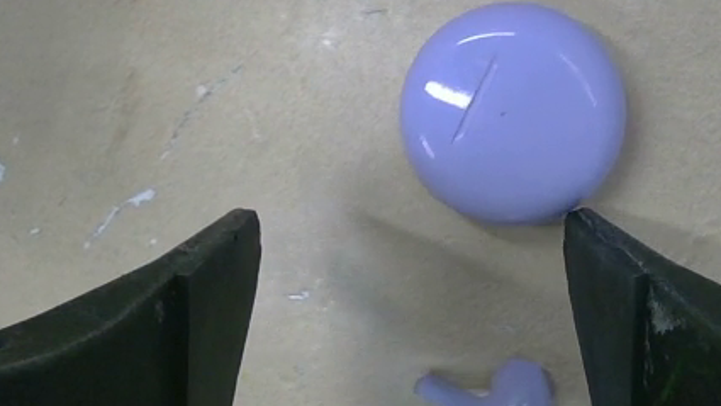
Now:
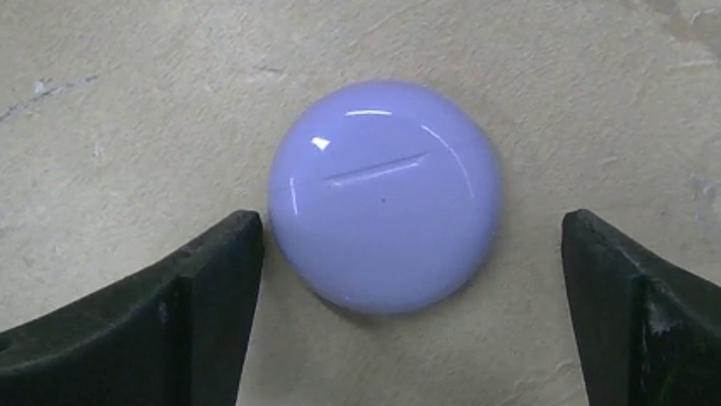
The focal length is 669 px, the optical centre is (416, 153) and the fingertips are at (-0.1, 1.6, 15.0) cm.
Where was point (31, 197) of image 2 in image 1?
[219, 182]
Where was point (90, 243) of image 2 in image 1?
[274, 207]
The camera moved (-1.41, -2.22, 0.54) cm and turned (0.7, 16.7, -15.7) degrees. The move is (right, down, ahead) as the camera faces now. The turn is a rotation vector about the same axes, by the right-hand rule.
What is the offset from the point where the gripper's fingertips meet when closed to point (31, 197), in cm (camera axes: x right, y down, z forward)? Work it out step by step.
In image 1: (219, 182)
Lens distortion: small
Without the rotation = (219, 182) rotated by (-0.7, -16.7, 15.7) degrees = (-19, 103)
Parallax in y = 103 - 197 = -94 px
Pixels from centre = 103 - 153 = -50 px
Depth = (focal length * move down - pixels from centre * move ahead) / parallax = (669 * (-2.22) - (-50) * 0.54) / (-94) = (-1485.18 - (-27)) / (-94) = -1458.18 / (-94) = 15.5 cm
Right of the camera = (x - centre x) * depth / focal length = (31 - 416) * 15.5 / 669 = -8.9 cm
Down from the camera = (y - centre y) * depth / focal length = (197 - 153) * 15.5 / 669 = 1.0 cm
Offset = (right, down, depth) - fingertips = (-8.9, 1.0, 15.5) - (-0.1, 1.6, 15.0) = (-8.8, -0.6, 0.5) cm
Between the fingers? no
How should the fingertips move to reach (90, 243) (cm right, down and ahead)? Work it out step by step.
In image 1: (274, 207)
Lens distortion: small
Without the rotation = (274, 207) rotated by (-0.7, -16.7, 15.7) degrees = (40, 148)
Parallax in y = 148 - 243 = -95 px
Pixels from centre = 148 - 153 = -5 px
Depth = (focal length * move down - pixels from centre * move ahead) / parallax = (669 * (-2.22) - (-5) * 0.54) / (-95) = (-1485.18 - (-2.7)) / (-95) = -1482.48 / (-95) = 15.6 cm
Right of the camera = (x - centre x) * depth / focal length = (90 - 416) * 15.6 / 669 = -7.6 cm
Down from the camera = (y - centre y) * depth / focal length = (243 - 153) * 15.6 / 669 = 2.1 cm
Offset = (right, down, depth) - fingertips = (-7.6, 2.1, 15.6) - (-0.1, 1.6, 15.0) = (-7.5, 0.5, 0.6) cm
Between the fingers? no
